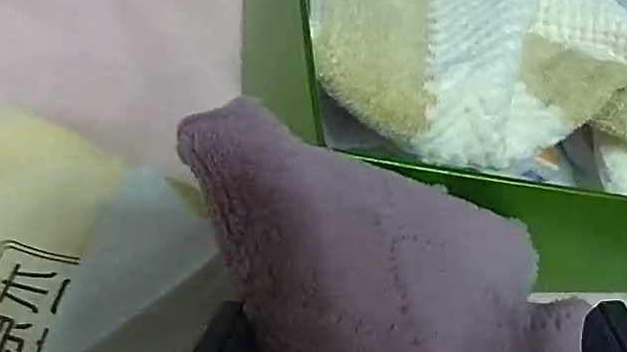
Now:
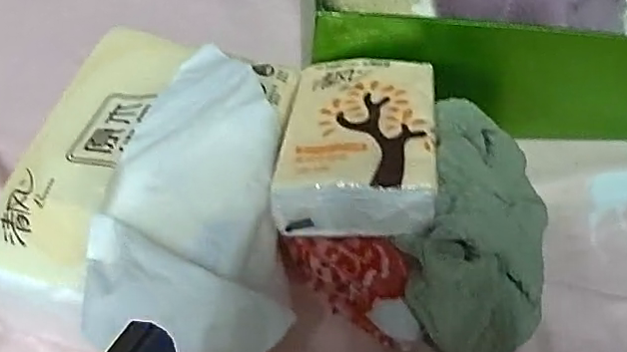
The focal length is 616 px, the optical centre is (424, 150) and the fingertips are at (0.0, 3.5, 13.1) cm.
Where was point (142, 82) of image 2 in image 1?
[51, 225]
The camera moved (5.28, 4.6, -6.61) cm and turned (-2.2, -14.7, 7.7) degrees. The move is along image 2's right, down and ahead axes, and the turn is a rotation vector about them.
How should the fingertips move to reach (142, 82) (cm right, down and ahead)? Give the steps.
In image 1: (51, 225)
Lens distortion: too large to triangulate
Estimated depth ≈ 20.7 cm
Right of the camera ≈ -10.3 cm
Down from the camera ≈ -2.5 cm
Offset = (right, down, depth) - fingertips = (-10.3, -2.5, 20.7) - (0.0, 3.5, 13.1) = (-10.3, -6.0, 7.6) cm
Would the fingertips close on that exact spot? no
